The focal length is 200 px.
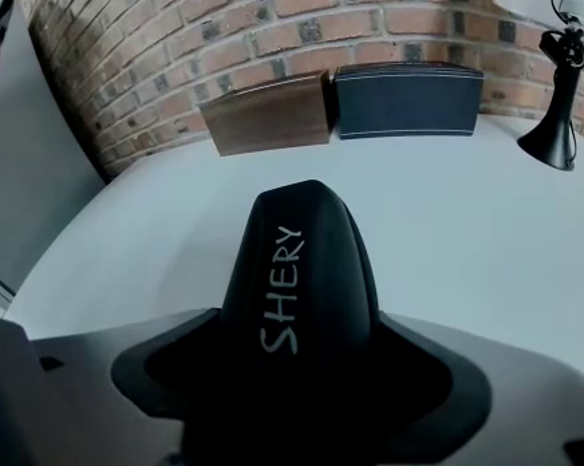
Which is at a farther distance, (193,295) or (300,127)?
(300,127)

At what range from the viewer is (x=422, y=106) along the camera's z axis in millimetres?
212

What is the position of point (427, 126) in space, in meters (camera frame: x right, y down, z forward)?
(0.194, -0.149, 0.230)

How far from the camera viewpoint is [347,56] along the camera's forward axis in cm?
27.6

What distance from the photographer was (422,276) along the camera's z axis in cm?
13.2

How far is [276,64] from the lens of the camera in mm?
311

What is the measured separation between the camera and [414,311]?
119 millimetres

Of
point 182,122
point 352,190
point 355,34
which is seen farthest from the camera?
point 182,122

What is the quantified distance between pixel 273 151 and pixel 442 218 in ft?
0.83

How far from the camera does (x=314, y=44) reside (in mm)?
272

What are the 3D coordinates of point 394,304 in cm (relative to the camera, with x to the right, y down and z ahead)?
(6.9, 5.0, 12.6)

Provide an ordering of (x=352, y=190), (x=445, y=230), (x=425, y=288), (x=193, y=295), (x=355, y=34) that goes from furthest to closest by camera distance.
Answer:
(x=355, y=34) > (x=352, y=190) > (x=193, y=295) > (x=445, y=230) > (x=425, y=288)

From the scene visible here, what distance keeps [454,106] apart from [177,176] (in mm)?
477

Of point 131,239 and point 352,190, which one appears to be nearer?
point 352,190

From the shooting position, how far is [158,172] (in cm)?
40.5

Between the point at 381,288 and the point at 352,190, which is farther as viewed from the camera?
the point at 352,190

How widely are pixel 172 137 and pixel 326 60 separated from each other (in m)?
0.44

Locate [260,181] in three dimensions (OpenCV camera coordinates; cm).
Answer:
(-4.2, -6.9, 26.3)

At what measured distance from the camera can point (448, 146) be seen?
217 mm

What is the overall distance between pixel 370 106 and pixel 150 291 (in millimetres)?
347

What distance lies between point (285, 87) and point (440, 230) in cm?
25.2

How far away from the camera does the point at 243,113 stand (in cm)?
27.3

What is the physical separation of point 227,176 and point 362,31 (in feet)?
1.12
